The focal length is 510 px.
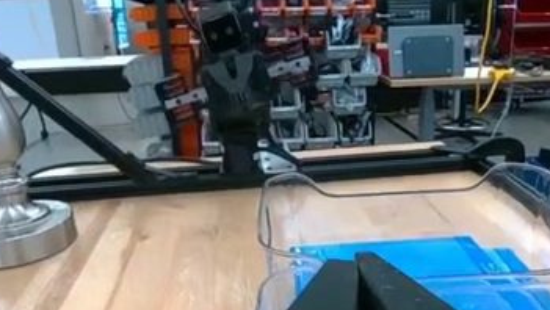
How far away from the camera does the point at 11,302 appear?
0.49m

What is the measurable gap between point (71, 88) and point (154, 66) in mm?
2161

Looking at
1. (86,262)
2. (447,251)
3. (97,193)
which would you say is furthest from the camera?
(97,193)

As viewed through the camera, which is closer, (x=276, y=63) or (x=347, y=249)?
(x=347, y=249)

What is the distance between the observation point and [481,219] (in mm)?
611

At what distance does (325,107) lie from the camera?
2.48 m

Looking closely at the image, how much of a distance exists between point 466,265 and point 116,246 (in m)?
0.39

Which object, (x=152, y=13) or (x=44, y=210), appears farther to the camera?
(x=152, y=13)

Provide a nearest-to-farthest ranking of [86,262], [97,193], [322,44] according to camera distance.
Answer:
[86,262] → [97,193] → [322,44]

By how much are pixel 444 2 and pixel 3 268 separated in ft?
15.99

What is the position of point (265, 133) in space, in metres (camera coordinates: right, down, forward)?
(-0.013, -0.032, 0.795)

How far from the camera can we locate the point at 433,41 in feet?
7.87

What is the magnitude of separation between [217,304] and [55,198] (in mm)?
402

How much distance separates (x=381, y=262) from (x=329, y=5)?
2.34m

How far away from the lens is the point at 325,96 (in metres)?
2.47

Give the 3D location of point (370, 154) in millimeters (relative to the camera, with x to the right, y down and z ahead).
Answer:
(161, -1, 843)

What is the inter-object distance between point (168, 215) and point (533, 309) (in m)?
0.47

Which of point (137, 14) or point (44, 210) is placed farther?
point (137, 14)

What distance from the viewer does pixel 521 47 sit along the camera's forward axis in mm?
4933

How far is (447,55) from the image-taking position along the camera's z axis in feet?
7.92

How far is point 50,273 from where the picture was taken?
1.787 ft

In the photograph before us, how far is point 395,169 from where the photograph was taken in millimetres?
790

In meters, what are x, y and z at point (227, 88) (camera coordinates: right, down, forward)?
(-0.049, -0.071, 0.556)
